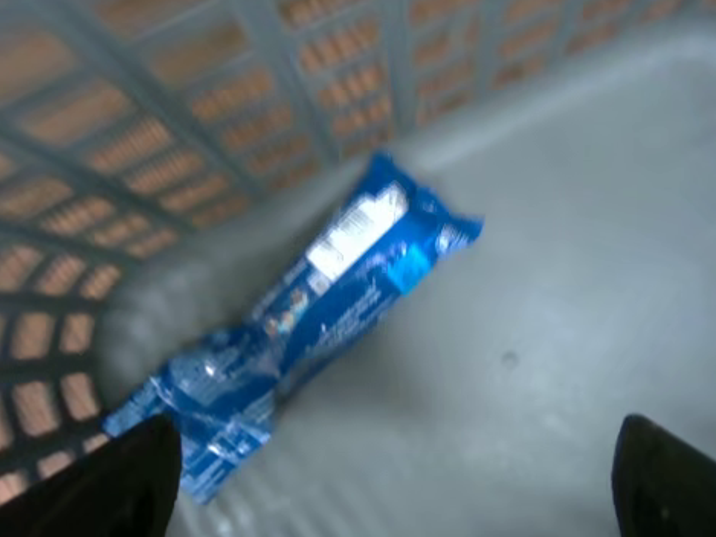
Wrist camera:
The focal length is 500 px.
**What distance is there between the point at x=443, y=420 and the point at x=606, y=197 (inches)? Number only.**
5.1

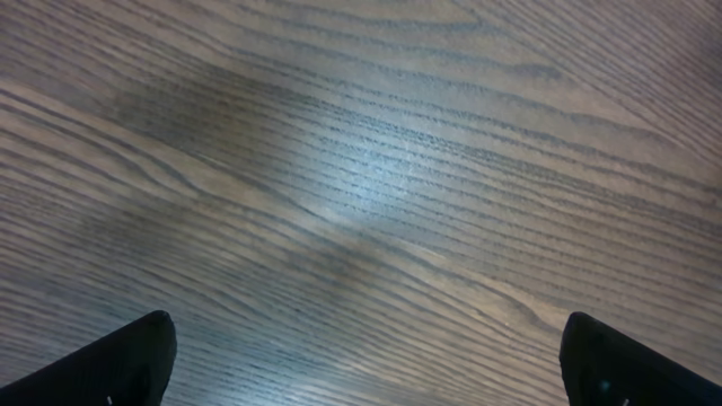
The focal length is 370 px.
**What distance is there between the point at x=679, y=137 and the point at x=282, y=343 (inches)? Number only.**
10.2

